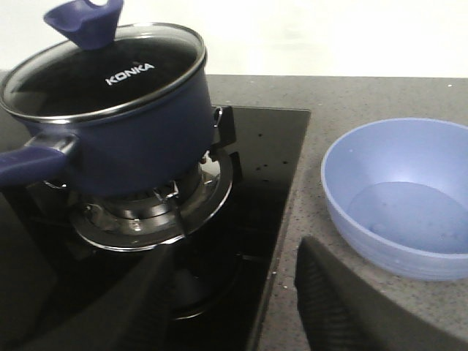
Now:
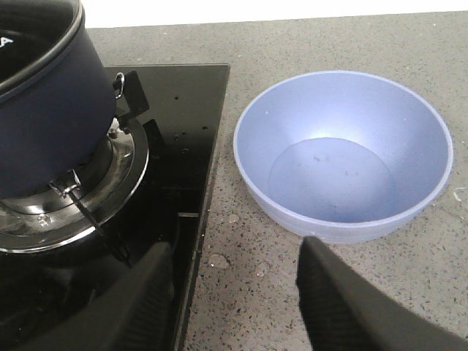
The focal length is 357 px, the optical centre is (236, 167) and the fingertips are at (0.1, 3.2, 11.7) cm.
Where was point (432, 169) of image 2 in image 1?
out of view
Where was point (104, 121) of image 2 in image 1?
[205, 144]
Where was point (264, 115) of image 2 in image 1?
[348, 152]
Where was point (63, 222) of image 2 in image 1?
[153, 229]
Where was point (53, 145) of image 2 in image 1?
[165, 156]
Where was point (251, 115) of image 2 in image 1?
[338, 150]
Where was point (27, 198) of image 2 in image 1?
[128, 202]
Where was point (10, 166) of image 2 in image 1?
[129, 168]
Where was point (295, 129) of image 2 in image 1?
[377, 169]
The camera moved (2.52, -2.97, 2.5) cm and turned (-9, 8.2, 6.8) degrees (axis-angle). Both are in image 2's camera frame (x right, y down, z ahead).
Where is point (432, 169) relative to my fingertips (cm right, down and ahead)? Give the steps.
Same point in image 1: out of view, so can't triangulate
Depth ≈ 24.2 cm
Right of the camera ≈ 13.1 cm
Down from the camera ≈ 0.1 cm
From the fingertips = (right, down, depth) − fingertips = (13.1, 0.1, 24.2) − (0.1, 3.2, 11.7) = (13.0, -3.1, 12.5) cm
Is that point where the fingertips would close? no
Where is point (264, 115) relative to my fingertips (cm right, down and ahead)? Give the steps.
Same point in image 1: (348, 152)
Lens distortion: small
With the camera's turn undone = (348, 152) rotated by (9, -8.2, -6.8) degrees = (290, 86)
Disparity in y = 86 − 115 = -29 px
Pixels from centre = 86 − 167 = -81 px
Depth = (focal length × move down − pixels from centre × move ahead) / disparity = (357 × (-2.97) − (-81) × 2.5) / (-29) = (-1060.29 − (-202.5)) / (-29) = -857.79 / (-29) = 29.6 cm
Right of the camera = (x − centre x) × depth / focal length = (264 − 236) × 29.6 / 357 = 2.3 cm
Down from the camera = (y − centre y) × depth / focal length = (115 − 167) × 29.6 / 357 = -4.3 cm
From the fingertips = (right, down, depth) − fingertips = (2.3, -4.3, 29.6) − (0.1, 3.2, 11.7) = (2.2, -7.5, 17.9) cm
Is that point where the fingertips would close? no
